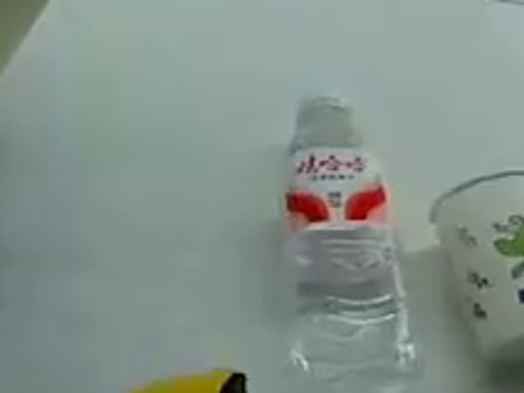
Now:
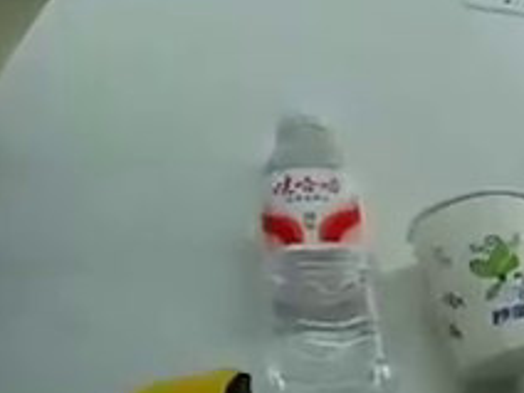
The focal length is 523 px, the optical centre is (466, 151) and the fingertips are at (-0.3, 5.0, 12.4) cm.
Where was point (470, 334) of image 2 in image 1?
[495, 314]
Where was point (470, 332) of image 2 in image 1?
[495, 311]
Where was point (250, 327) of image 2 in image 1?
[272, 309]
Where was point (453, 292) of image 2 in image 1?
[477, 272]
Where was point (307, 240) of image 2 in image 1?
[333, 218]
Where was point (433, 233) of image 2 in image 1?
[457, 214]
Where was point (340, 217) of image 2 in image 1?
[365, 196]
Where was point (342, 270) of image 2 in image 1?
[367, 249]
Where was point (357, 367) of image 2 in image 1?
[382, 346]
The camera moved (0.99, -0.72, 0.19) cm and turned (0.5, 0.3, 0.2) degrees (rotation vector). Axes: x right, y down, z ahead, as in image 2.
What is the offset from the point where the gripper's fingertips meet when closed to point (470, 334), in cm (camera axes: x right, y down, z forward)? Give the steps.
Match in image 1: (495, 314)
Lens distortion: small
Corrected for the turn = (495, 314) rotated by (-0.5, -0.3, -0.2) degrees = (493, 319)
Shift in x = 493 − 470 = 23 px
Pixels from centre = 493 − 466 = 27 px
Depth = (focal length × move right − pixels from centre × move ahead) / shift = (523 × 0.99 − 27 × 0.19) / 23 = (517.77 − 5.13) / 23 = 512.64 / 23 = 22.3 cm
Right of the camera ≈ 0.2 cm
Down from the camera ≈ 8.2 cm
Offset = (right, down, depth) − fingertips = (0.2, 8.2, 22.3) − (-0.3, 5.0, 12.4) = (0.5, 3.2, 9.9) cm
Between the fingers? no
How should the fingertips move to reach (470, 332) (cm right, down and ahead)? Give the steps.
Match in image 1: (495, 311)
Lens distortion: small
Corrected for the turn = (495, 311) rotated by (-0.5, -0.3, -0.2) degrees = (493, 316)
Shift in x = 493 − 470 = 23 px
Pixels from centre = 493 − 466 = 27 px
Depth = (focal length × move right − pixels from centre × move ahead) / shift = (523 × 0.99 − 27 × 0.19) / 23 = (517.77 − 5.13) / 23 = 512.64 / 23 = 22.3 cm
Right of the camera ≈ 0.2 cm
Down from the camera ≈ 8.1 cm
Offset = (right, down, depth) − fingertips = (0.2, 8.1, 22.3) − (-0.3, 5.0, 12.4) = (0.5, 3.1, 9.9) cm
Between the fingers? no
